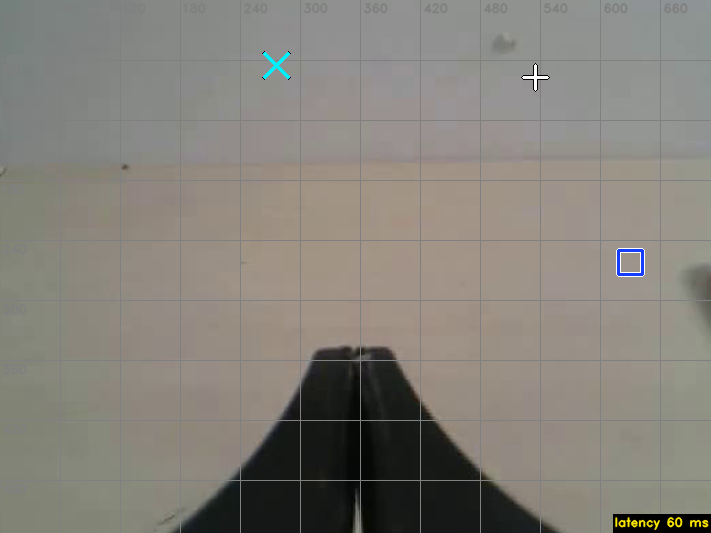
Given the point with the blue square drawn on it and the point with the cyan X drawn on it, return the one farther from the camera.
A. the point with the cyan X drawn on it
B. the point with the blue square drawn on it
A
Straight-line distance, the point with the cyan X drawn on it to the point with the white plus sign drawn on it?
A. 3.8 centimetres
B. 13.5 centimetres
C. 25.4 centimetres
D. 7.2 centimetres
C
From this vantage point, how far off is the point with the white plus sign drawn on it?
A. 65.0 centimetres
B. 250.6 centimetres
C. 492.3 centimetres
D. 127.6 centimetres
A
